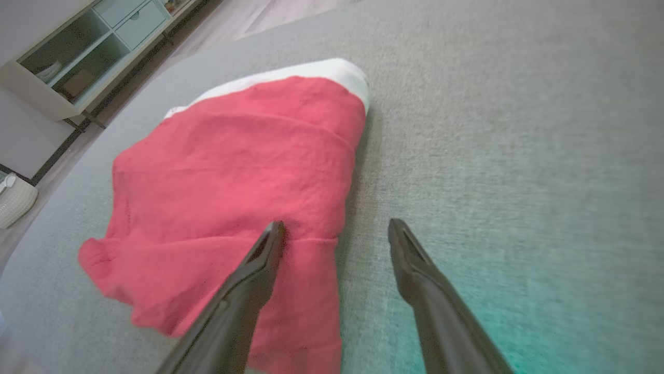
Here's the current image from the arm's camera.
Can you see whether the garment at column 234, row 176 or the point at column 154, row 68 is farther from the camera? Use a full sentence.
In terms of distance to the camera, between the garment at column 234, row 176 and the point at column 154, row 68 the larger belongs to the point at column 154, row 68.
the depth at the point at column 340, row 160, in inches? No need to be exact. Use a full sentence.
The camera sees the point at column 340, row 160 at a depth of 5 in.
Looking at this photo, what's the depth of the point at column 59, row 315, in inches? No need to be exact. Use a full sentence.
The point at column 59, row 315 lies at roughly 8 in from the camera.
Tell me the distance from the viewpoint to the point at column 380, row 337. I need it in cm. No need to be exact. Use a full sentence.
The distance between the lens and the point at column 380, row 337 is 11 cm.
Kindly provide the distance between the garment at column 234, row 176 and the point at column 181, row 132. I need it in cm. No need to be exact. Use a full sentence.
Between the garment at column 234, row 176 and the point at column 181, row 132, the distance is 5 cm.
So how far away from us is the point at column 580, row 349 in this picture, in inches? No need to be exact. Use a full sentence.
The z-distance from the camera to the point at column 580, row 349 is 3 in.
